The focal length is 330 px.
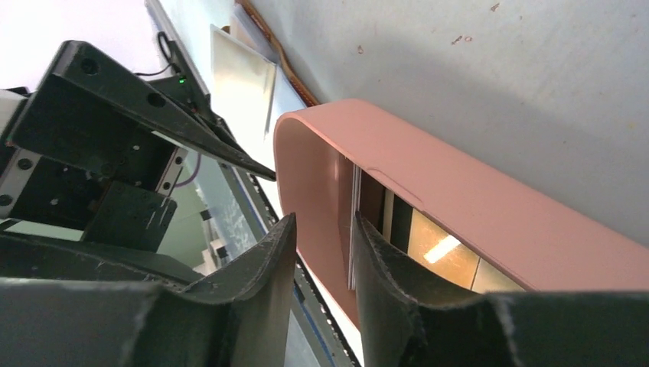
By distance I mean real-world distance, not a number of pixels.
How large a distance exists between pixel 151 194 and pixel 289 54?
133 mm

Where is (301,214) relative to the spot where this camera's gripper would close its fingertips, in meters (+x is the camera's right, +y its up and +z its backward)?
(-0.014, -0.002, -0.050)

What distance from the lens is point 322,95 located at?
207 mm

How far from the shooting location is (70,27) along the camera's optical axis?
644 mm

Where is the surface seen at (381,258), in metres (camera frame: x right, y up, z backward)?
(0.015, -0.021, -0.093)

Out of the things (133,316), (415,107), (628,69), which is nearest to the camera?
(133,316)

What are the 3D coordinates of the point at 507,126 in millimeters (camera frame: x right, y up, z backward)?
(61, 19, -111)

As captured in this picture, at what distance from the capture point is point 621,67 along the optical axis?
0.081 m

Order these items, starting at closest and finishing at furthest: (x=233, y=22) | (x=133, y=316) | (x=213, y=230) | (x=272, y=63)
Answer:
(x=133, y=316)
(x=272, y=63)
(x=233, y=22)
(x=213, y=230)

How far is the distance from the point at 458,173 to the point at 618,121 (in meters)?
0.043

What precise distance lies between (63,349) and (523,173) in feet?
0.406

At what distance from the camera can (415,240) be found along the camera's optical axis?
0.155m

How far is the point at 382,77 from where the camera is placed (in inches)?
6.11

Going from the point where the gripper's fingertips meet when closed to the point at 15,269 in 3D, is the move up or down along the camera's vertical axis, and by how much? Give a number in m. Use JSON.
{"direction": "down", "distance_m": 0.024}

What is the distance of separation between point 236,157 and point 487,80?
0.441 feet

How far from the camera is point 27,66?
65.9cm

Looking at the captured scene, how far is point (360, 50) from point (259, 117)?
14.0 centimetres

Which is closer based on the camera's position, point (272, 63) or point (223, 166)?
point (272, 63)

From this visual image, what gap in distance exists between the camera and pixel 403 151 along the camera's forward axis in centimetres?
12.1

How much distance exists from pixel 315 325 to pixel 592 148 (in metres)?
0.353

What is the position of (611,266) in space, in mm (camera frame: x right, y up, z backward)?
(72, -21, -82)

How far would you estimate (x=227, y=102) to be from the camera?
288mm

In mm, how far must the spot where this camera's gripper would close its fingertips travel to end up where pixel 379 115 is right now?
54

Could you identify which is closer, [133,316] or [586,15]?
[133,316]

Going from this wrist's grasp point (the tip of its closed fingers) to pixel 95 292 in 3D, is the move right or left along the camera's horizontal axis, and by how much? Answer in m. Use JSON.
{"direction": "left", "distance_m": 0.022}

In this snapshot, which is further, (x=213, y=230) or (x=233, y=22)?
(x=213, y=230)

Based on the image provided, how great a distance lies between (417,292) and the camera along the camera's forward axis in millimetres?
68
